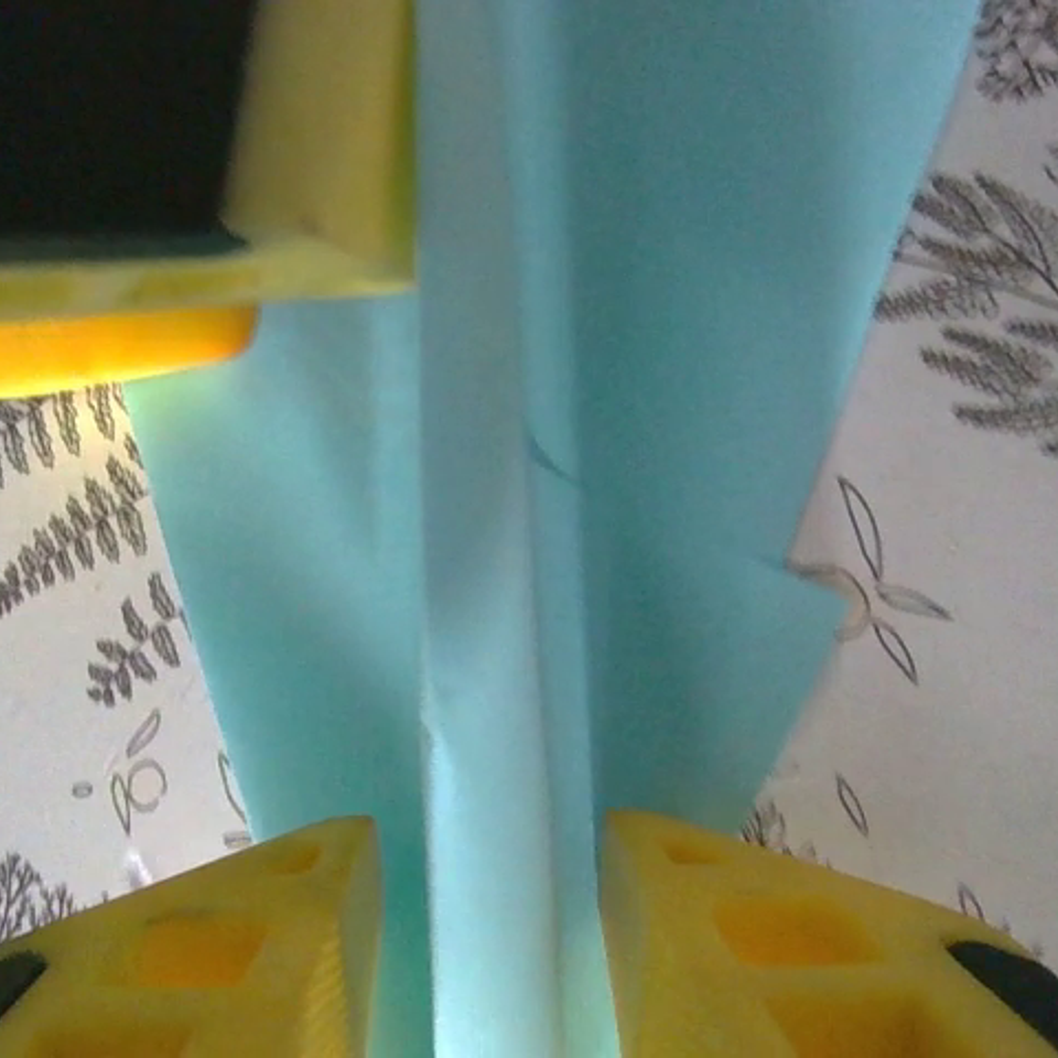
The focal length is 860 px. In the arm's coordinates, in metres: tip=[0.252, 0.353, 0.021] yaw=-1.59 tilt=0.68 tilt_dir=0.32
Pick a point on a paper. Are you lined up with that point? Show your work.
Paper: at (695, 397)
Going straight down, the gripper lands at: (494, 853)
Gap right in the picture ≈ 0.025 m
Gap up in the picture ≈ 0.051 m
Picture right, in the arm's axes = (cos(yaw), sin(yaw)) = (cos(-1.59), sin(-1.59)) = (-0.019, -1.000)
Picture up, in the arm's axes = (-sin(yaw), cos(yaw)) = (1.000, -0.019)
Move = gap right * picture right + gap up * picture up = 0.025 * (-0.019, -1.000) + 0.051 * (1.000, -0.019) = (0.051, -0.026) m
Target = tip + move = (0.252, 0.353) + (0.051, -0.026) = (0.303, 0.327) m
Distance to move = sqrt(0.051^2 + (-0.026)^2) = 0.057 m
Lined up (within 0.02 m)? 0.057 >= 0.02, so no
